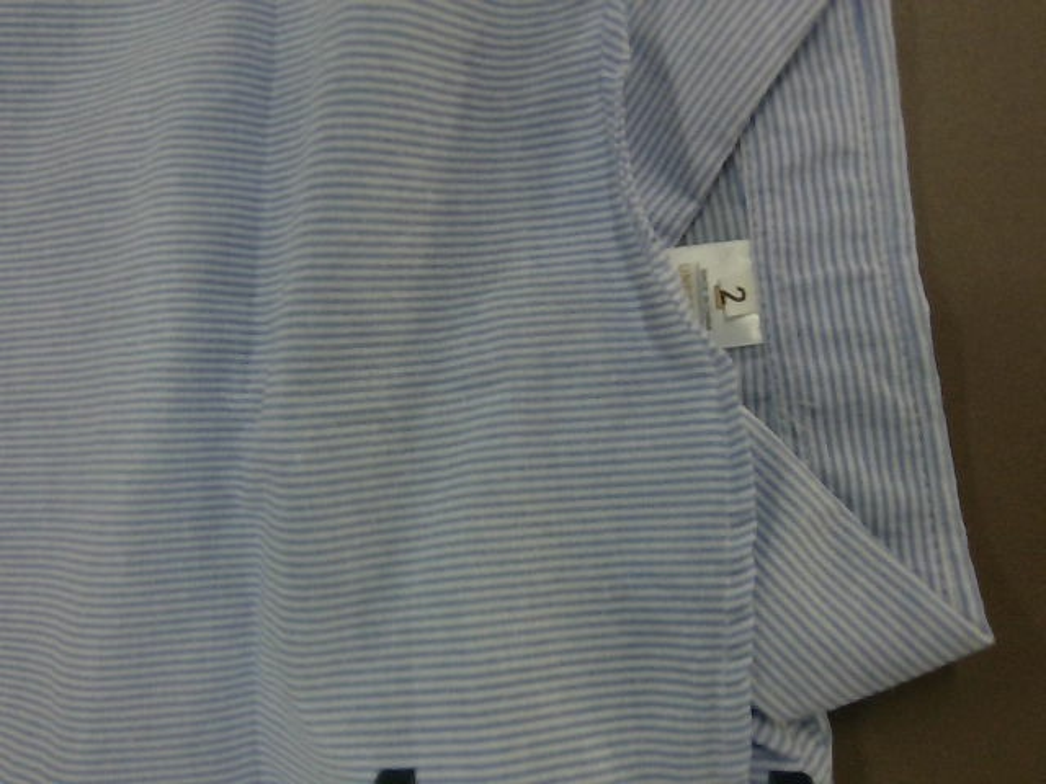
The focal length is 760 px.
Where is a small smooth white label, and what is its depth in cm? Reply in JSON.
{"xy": [716, 276], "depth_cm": 18.5}
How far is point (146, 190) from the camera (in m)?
0.207
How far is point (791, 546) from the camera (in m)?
0.168
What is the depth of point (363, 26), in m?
0.191
